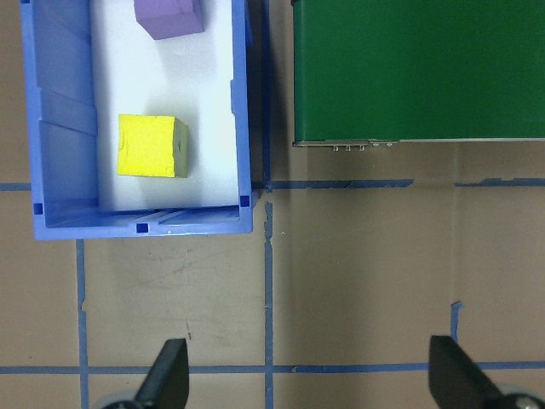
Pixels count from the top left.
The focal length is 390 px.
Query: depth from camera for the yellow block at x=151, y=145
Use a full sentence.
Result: The z-distance from the camera to the yellow block at x=151, y=145 is 0.404 m.
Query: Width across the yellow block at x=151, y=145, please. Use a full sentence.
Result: The yellow block at x=151, y=145 has a width of 0.074 m.
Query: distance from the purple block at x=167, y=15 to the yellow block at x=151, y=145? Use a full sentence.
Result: distance from the purple block at x=167, y=15 to the yellow block at x=151, y=145 is roughly 0.134 m
